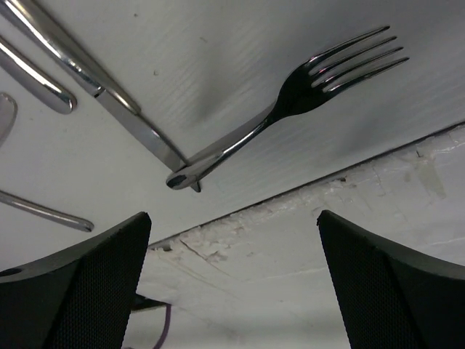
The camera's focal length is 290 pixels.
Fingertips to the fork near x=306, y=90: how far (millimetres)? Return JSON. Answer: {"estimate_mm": 71}
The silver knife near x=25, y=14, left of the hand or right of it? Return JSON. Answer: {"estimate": "left"}
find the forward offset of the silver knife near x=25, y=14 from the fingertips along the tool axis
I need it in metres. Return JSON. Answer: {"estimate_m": 0.066}
